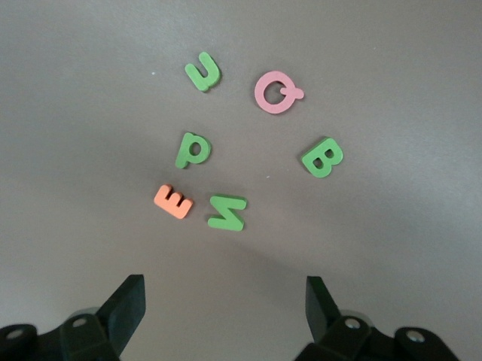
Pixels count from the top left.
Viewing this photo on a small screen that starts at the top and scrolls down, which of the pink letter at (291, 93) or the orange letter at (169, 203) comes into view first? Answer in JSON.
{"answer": "the pink letter"}
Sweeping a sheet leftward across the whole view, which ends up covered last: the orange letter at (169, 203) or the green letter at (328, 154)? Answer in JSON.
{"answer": "the orange letter"}
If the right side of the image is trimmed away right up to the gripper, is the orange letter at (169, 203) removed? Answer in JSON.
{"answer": "no"}
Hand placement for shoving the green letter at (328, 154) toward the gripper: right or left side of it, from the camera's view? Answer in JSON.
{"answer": "right"}
